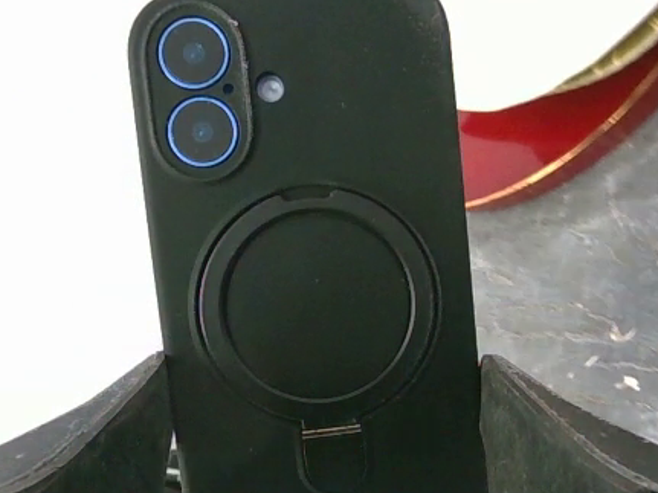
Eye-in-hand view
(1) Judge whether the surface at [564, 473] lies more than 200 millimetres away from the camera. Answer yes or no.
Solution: no
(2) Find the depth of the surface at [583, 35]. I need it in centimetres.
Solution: It's about 29.2 centimetres away.
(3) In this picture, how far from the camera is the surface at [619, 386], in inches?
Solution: It's roughly 10.7 inches from the lens.
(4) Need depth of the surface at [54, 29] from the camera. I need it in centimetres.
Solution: Depth: 73.4 centimetres.
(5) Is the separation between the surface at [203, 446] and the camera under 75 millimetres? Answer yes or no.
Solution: no
